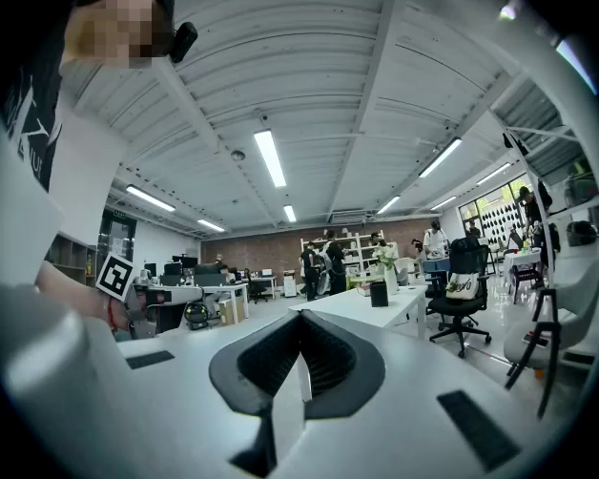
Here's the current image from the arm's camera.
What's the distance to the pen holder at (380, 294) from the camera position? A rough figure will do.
~66 centimeters.
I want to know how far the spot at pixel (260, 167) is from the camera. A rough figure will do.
~253 centimeters.
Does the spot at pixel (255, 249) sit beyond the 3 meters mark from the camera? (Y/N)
Y.
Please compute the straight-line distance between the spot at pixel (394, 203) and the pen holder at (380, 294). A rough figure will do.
~502 centimeters.
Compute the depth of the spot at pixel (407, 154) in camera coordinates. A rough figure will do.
~225 centimeters.
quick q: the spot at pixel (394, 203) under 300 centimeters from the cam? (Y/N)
N.
